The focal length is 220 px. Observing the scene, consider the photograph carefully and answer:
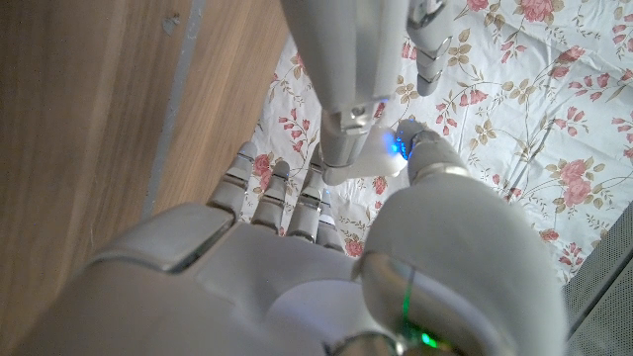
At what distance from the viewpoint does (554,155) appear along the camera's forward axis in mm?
495

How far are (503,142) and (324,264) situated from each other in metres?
0.611

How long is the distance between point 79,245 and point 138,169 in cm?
8.9

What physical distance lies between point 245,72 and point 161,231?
1.290 feet

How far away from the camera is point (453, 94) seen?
492 mm

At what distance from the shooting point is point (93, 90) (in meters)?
0.185

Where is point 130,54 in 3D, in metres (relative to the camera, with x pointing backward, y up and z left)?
(-0.200, 0.110, 0.173)

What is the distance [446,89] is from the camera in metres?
0.492

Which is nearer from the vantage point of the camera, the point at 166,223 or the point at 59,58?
the point at 166,223

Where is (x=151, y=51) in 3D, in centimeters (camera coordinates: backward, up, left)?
(-21.7, 12.2, 16.7)

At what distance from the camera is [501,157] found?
1.668 ft

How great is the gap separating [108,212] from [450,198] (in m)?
0.330

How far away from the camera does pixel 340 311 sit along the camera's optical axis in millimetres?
56

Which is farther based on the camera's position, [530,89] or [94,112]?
[530,89]

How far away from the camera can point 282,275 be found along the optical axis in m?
0.064

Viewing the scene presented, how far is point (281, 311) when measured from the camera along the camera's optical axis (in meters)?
0.054

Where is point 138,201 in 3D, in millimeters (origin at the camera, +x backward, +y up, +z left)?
(-279, -18, 230)

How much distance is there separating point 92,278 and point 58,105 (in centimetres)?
20.5

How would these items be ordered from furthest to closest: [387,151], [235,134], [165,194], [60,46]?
[235,134] > [165,194] > [60,46] > [387,151]

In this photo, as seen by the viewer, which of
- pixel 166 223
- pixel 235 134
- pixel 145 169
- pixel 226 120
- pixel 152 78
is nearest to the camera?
pixel 166 223

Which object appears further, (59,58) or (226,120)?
(226,120)

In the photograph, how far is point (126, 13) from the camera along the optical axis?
0.184 m

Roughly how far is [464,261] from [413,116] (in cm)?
52.3
